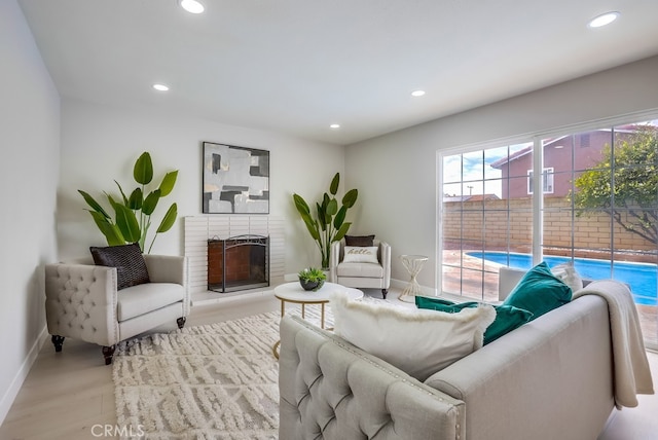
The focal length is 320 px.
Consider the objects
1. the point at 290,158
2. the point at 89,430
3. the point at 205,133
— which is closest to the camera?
the point at 89,430

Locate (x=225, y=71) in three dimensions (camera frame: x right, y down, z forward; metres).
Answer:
(-0.93, -1.34, 2.91)

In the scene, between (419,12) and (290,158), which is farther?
(290,158)

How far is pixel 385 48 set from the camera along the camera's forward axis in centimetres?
252

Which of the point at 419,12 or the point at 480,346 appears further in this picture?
the point at 419,12

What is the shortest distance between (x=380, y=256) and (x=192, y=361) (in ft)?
9.24

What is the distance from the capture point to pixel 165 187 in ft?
12.6

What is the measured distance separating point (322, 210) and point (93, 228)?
3.05 metres

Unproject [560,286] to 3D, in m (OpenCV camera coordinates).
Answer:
(1.09, 0.31, 1.52)

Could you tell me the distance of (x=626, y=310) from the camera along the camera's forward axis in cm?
167

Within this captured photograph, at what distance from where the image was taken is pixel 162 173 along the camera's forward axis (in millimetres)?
4141

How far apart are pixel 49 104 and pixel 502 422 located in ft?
13.4

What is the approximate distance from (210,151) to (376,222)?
2.74m

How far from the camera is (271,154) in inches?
199

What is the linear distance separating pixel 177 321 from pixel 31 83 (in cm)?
223

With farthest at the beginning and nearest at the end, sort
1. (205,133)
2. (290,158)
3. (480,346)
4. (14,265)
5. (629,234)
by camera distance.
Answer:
(290,158), (205,133), (629,234), (14,265), (480,346)

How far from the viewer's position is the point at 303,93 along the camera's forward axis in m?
3.42

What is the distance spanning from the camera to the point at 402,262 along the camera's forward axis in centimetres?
454

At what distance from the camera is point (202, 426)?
66.2 inches

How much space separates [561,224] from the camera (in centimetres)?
325

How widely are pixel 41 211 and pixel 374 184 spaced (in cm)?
411

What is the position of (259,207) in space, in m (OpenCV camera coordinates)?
(-1.05, -0.19, 4.89)

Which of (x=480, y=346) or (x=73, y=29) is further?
(x=73, y=29)
